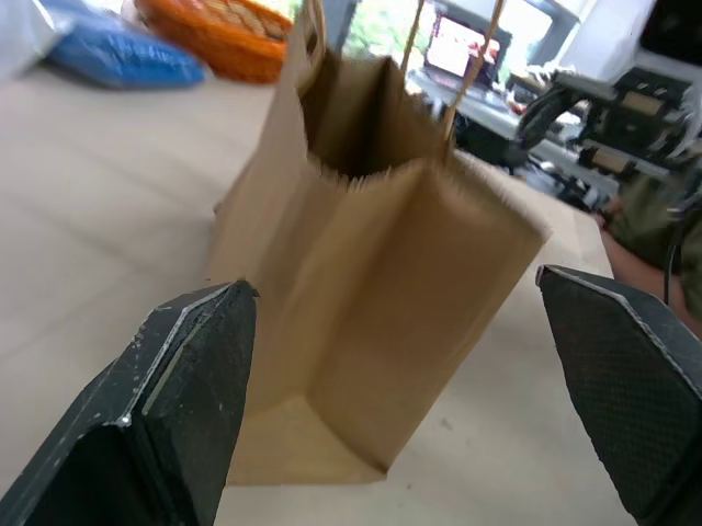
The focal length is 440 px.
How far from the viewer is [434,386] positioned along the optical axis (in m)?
0.180

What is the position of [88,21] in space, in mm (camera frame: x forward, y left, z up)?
(403, 245, 227)

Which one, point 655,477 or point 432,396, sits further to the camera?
point 432,396

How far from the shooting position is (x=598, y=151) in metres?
0.238

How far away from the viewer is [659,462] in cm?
6.1

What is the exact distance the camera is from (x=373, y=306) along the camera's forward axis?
17.7 cm

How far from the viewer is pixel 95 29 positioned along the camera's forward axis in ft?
1.292

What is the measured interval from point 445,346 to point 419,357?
0.013m

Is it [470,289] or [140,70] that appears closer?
[470,289]

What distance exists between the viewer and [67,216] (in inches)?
10.47

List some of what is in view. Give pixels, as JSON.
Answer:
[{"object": "bag", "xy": [373, 319]}]

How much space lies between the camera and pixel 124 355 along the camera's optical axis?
0.204ft

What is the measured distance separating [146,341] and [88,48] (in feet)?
1.411

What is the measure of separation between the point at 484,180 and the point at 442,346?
65 mm

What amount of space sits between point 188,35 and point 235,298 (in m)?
0.537

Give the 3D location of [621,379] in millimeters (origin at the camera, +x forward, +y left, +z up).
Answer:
(70, -44, -19)

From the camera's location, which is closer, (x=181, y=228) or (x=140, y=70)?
(x=181, y=228)

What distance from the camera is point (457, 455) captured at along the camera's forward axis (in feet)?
0.760
